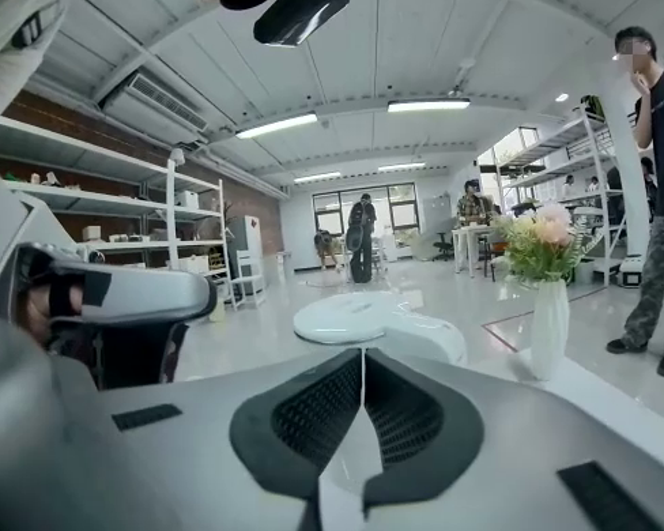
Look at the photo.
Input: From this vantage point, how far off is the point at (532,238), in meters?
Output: Close to 0.365 m.
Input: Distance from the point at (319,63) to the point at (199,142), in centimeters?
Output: It's about 325.7 cm.
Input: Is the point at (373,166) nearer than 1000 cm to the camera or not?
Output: yes
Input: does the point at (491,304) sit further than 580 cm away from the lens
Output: no
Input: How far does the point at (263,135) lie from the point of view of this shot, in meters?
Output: Approximately 4.946 m.
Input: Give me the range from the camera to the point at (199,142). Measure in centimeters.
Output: It's about 406.5 cm away.
